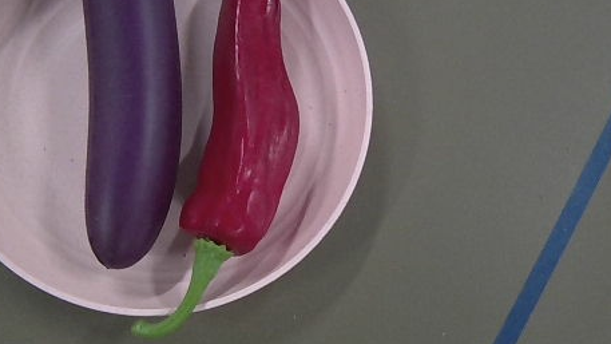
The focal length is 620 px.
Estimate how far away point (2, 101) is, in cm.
29.6
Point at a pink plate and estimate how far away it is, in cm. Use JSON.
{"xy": [7, 86], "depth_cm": 29.8}
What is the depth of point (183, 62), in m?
0.309
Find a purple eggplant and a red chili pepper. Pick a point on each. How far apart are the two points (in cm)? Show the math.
Purple eggplant: pixel (130, 12), depth ≈ 26.2 cm
Red chili pepper: pixel (252, 146), depth ≈ 27.2 cm
Offset in the image plane ≈ 7.5 cm
Depth offset = 27.2 − 26.2 = 1.0 cm
Distance = √(offset in the image plane² + depth offset²) = √(7.5² + 1.0²) = 7.6 cm
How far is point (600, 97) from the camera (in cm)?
32.8
